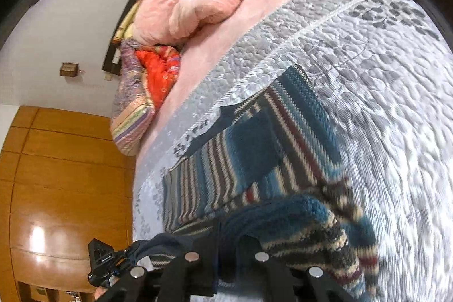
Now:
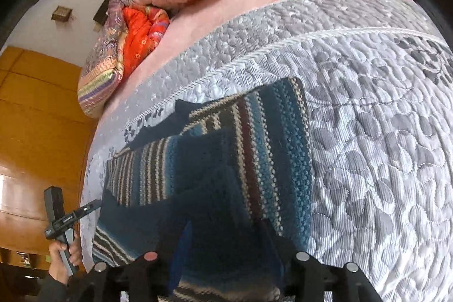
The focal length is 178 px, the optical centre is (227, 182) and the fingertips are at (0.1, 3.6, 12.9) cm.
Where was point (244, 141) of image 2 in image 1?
[280, 110]
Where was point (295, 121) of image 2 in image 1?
[306, 90]
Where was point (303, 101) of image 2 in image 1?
[306, 77]
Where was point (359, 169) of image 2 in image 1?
[351, 99]
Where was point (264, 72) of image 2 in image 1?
[276, 69]
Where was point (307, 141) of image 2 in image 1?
[317, 98]
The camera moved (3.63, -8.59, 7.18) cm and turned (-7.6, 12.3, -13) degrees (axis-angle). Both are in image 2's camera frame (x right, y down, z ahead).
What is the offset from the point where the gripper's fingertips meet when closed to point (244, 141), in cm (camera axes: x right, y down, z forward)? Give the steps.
In image 1: (280, 110)
Lens distortion: too large to triangulate
Estimated depth: about 15.4 cm
Right of the camera = (x - centre x) * depth / focal length = (244 - 227) * 15.4 / 178 = 1.5 cm
Down from the camera = (y - centre y) * depth / focal length = (141 - 182) * 15.4 / 178 = -3.5 cm
From the fingertips = (right, down, depth) - fingertips = (1.5, -3.5, 15.4) - (0.1, 3.6, 12.9) = (1.4, -7.1, 2.5) cm
Between the fingers? no
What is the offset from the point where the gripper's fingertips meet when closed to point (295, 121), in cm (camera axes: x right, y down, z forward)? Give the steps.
In image 1: (306, 90)
Lens distortion: too large to triangulate
Estimated depth: about 13.4 cm
Right of the camera: about 5.6 cm
Down from the camera: about -5.1 cm
From the fingertips = (right, down, depth) - fingertips = (5.6, -5.1, 13.4) - (0.1, 3.6, 12.9) = (5.5, -8.7, 0.5) cm
Between the fingers? no
